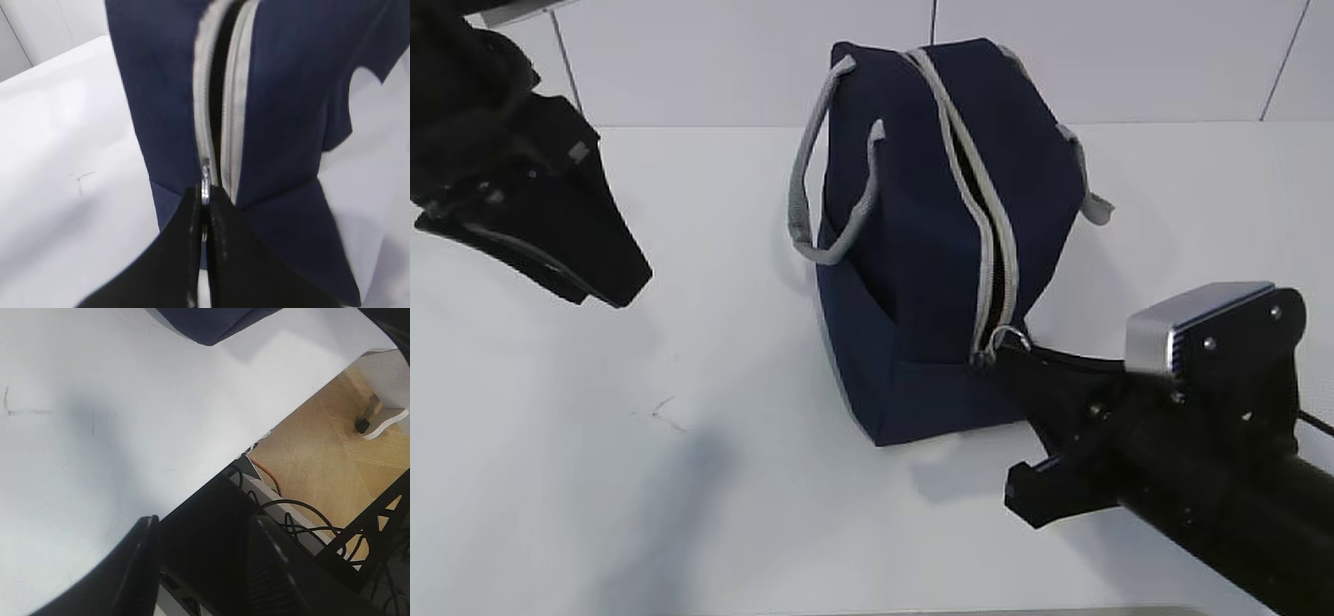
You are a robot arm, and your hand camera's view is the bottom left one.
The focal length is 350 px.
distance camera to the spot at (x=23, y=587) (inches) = 11.6
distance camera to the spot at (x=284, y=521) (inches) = 31.3
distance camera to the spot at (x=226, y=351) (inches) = 13.5
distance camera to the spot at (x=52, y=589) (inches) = 11.9
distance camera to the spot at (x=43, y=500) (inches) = 11.5
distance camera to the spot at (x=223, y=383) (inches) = 13.6
